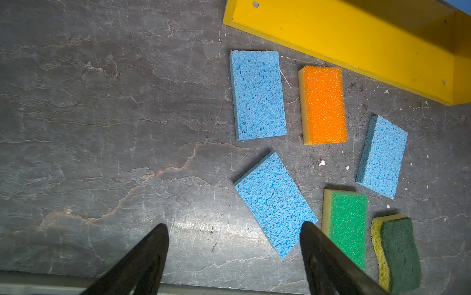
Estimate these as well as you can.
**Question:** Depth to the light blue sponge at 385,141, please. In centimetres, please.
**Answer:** Approx. 29.2 centimetres

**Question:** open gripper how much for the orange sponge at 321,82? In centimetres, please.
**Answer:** Approx. 7.3 centimetres

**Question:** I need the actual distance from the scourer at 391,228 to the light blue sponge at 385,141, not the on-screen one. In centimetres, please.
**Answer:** Approx. 13.7 centimetres

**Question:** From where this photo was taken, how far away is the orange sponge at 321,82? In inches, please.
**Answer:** Approx. 10.2 inches

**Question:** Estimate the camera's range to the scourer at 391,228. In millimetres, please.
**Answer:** Approx. 274 millimetres

